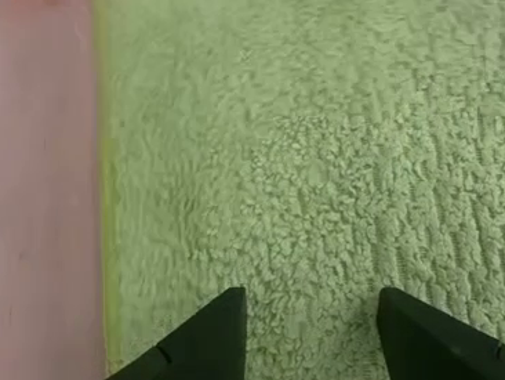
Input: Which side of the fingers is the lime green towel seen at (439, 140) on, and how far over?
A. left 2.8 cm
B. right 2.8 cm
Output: B
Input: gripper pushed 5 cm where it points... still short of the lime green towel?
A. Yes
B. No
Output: B
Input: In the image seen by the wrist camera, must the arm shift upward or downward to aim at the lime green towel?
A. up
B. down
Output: A
